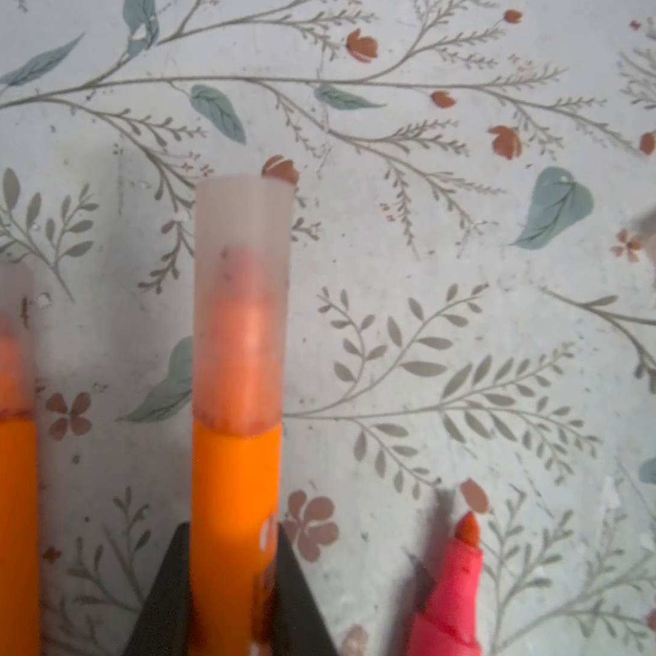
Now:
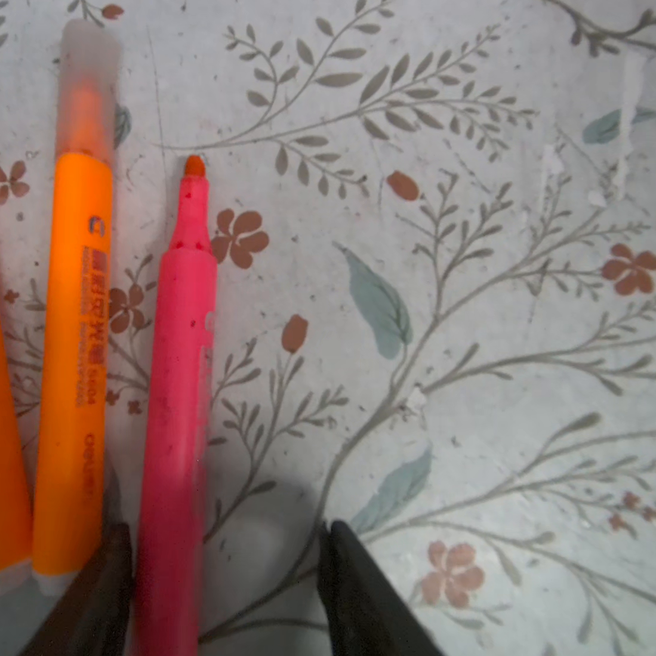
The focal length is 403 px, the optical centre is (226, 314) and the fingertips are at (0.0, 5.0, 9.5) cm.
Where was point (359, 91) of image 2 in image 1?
[442, 385]
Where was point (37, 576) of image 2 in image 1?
out of view
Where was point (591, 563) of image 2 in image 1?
out of view
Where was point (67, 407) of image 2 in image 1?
out of view
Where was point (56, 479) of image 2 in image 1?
out of view
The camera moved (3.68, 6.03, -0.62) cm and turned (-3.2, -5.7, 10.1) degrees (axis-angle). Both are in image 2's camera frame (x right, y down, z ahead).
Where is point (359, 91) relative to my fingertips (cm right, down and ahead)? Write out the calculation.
Same point in image 1: (442, 385)
Lens distortion: small
Corrected for the turn = (442, 385) rotated by (3.2, 5.7, -10.1) degrees = (503, 321)
Disparity in y = 321 − 91 = 230 px
Pixels from centre = 321 − 314 = 7 px
Depth = (focal length × move down − pixels from centre × move ahead) / disparity = (403 × 6.03 − 7 × (-0.62)) / 230 = (2430.09 − (-4.34)) / 230 = 2434.43 / 230 = 10.6 cm
Right of the camera ≈ 3.5 cm
Down from the camera ≈ -5.5 cm
Offset = (right, down, depth) − fingertips = (3.5, -5.5, 10.6) − (0.0, 5.0, 9.5) = (3.5, -10.5, 1.1) cm
Between the fingers? no
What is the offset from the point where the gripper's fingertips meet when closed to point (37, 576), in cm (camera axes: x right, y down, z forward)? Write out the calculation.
Same point in image 1: out of view, so can't triangulate
Estimated depth ≈ 9.2 cm
Right of the camera ≈ -4.3 cm
Down from the camera ≈ 5.6 cm
Offset = (right, down, depth) − fingertips = (-4.3, 5.6, 9.2) − (0.0, 5.0, 9.5) = (-4.3, 0.6, -0.3) cm
Between the fingers? maybe
